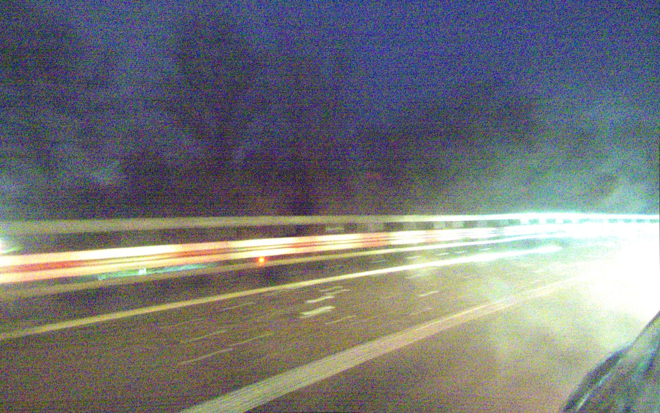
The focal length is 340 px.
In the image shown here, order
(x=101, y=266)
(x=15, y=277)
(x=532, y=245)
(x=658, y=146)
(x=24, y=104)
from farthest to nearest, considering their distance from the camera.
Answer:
(x=658, y=146) → (x=24, y=104) → (x=532, y=245) → (x=101, y=266) → (x=15, y=277)

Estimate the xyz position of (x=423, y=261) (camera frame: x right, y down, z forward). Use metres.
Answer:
(2.52, 1.45, 8.77)

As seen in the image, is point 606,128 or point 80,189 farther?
point 606,128

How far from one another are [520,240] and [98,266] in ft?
44.5

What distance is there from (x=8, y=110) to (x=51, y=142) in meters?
2.14

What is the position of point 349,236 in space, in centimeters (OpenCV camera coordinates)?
(52, 73, 753)

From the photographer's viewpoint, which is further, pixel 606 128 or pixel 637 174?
pixel 606 128

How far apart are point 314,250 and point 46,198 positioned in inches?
753

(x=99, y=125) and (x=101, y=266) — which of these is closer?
(x=101, y=266)

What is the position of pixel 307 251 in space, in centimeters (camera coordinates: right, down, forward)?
(-37, 94, 685)

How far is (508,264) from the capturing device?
869 cm

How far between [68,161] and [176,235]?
17.7m

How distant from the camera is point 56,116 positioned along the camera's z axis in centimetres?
1780

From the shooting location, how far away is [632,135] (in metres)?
26.7

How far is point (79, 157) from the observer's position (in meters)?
20.3

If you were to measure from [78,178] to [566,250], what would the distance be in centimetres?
2297

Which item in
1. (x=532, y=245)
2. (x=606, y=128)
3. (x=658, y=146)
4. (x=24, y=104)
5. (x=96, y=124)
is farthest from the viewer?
(x=606, y=128)

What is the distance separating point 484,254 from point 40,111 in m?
23.1

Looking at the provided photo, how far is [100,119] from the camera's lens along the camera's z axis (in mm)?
22113

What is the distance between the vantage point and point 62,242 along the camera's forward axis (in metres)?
4.43

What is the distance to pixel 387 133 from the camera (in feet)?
95.0

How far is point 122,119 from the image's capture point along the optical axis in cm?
2362

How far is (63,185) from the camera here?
17237 millimetres
